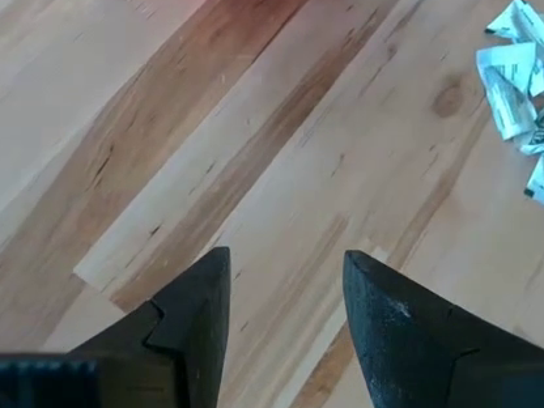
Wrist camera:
Question: Say which is more distant from the camera: pixel column 353, row 352 or pixel column 217, row 356.
Answer: Pixel column 353, row 352.

Question: Say how far pixel column 86, row 258 is from pixel column 9, row 94. Use millimetres.
Answer: About 92 mm.

Question: I'm wondering how far pixel column 321, row 1 is from pixel column 353, row 352. Use millimetres.
Answer: I'd say 209 mm.

Question: Which is nearest the camera out of pixel column 64, row 276 and pixel column 321, row 1?
Answer: Pixel column 64, row 276 is nearer.

Question: Which is closer to where the photo was taken from, pixel column 86, row 258 or pixel column 321, row 216?
Answer: It looks like pixel column 86, row 258 is nearer.

Question: Measure pixel column 217, row 356 to pixel column 321, row 216, straight line. Use millimetres.
Answer: About 156 mm, straight-line.

Question: Depth estimate for pixel column 9, row 94, please. Use millimetres.
Answer: Estimated at 207 mm.

